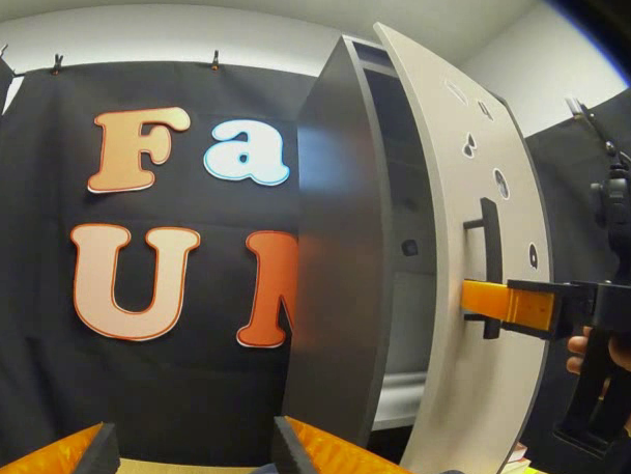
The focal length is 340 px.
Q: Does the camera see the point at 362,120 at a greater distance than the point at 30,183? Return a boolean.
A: False
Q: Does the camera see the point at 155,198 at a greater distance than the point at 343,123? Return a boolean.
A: True
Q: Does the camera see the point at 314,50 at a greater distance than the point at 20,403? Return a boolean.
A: True
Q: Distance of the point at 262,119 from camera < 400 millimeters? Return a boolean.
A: False
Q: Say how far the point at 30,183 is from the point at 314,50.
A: Roughly 1131 millimeters
